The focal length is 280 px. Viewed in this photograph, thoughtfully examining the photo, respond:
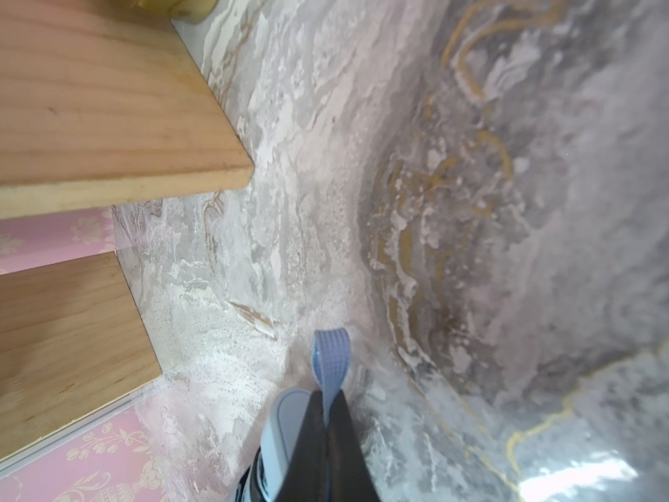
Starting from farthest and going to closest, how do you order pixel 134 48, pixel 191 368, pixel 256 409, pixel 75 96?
pixel 191 368
pixel 256 409
pixel 134 48
pixel 75 96

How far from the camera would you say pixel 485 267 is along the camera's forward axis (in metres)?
0.078

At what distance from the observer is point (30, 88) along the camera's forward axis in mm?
91

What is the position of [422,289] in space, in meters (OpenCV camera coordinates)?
(0.028, 0.011, 0.091)

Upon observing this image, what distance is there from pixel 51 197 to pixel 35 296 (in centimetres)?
41.4

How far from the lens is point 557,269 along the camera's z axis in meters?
0.067

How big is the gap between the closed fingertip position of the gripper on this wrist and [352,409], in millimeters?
40

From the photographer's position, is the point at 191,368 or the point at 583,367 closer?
the point at 583,367

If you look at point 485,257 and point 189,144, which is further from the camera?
point 189,144

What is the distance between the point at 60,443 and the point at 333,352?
1.006m

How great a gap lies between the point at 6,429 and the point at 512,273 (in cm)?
48.8

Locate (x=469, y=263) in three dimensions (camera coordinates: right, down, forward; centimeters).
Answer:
(3.7, 0.3, 8.0)

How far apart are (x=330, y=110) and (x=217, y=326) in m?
0.180

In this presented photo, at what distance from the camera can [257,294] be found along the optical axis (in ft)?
0.535

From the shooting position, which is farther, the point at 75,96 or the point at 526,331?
the point at 75,96

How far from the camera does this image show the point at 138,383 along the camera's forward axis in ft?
1.221

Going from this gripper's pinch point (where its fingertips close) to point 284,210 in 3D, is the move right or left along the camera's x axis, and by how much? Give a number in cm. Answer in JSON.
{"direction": "left", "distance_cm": 2.0}

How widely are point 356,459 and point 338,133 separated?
0.296 feet

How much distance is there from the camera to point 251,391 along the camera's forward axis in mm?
200

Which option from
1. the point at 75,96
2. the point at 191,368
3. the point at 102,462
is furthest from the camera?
the point at 102,462

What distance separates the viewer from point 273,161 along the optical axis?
0.125 meters

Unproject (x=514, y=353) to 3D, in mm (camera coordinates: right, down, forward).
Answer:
(48, 26, 78)

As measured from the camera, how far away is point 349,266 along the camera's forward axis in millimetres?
110

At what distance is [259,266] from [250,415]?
0.407ft

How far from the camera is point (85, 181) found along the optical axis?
0.088 metres

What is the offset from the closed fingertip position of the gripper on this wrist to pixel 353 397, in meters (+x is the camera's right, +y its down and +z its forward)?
(0.011, 0.011, 0.031)

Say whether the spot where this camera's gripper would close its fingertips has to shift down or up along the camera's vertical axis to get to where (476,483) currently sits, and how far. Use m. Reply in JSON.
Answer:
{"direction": "down", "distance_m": 0.022}
